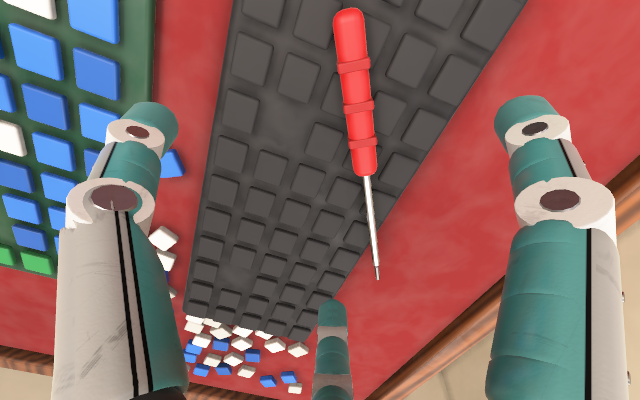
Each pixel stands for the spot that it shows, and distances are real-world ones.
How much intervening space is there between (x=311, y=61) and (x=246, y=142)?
0.305 ft

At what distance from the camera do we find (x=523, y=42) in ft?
0.752

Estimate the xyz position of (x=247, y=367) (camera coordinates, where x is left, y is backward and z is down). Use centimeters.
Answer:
(14.0, -53.8, 32.3)

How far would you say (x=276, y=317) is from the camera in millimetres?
402

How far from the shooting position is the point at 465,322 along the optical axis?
425 millimetres

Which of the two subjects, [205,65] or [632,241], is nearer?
[205,65]

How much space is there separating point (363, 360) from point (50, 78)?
0.584 metres

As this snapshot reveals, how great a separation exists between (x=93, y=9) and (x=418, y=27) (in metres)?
0.243

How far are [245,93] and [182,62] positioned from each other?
67 mm

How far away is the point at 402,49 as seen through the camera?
0.684 feet

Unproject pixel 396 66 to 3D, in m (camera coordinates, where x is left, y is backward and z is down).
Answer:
(-0.059, -0.215, -0.103)

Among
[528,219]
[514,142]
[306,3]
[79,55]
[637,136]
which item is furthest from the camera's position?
[637,136]

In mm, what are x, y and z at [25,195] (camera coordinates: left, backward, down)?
(335, -317, -5)

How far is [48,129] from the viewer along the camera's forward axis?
0.272 m

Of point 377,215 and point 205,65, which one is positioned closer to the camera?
point 205,65

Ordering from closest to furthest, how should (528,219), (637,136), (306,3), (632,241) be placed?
(528,219)
(306,3)
(637,136)
(632,241)

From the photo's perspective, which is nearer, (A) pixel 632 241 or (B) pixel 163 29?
(B) pixel 163 29

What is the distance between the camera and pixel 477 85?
0.816ft

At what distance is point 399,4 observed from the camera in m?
0.194

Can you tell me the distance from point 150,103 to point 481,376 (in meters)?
2.179

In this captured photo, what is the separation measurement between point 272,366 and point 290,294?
26.7 cm

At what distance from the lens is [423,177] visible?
0.302m

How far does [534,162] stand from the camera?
0.254ft
